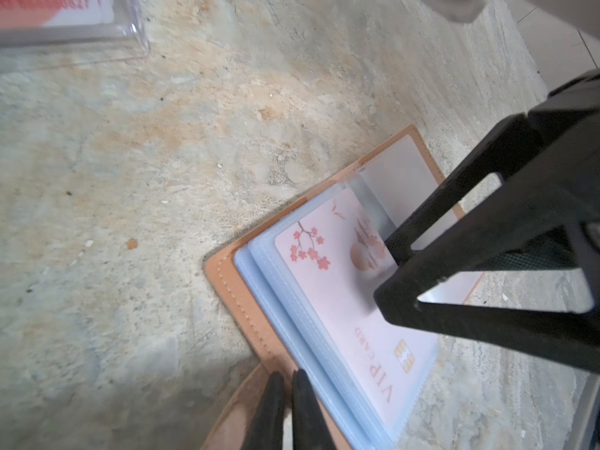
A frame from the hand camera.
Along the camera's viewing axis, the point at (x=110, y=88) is 3.6 inches out.
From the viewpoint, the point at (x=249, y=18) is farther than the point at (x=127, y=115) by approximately 1.8 inches.
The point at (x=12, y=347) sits 2.4 inches from the camera.
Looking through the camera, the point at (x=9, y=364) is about 2.3 inches away.
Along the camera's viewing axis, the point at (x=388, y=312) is 4.2 inches out.
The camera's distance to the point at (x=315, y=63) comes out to 6.2 inches.
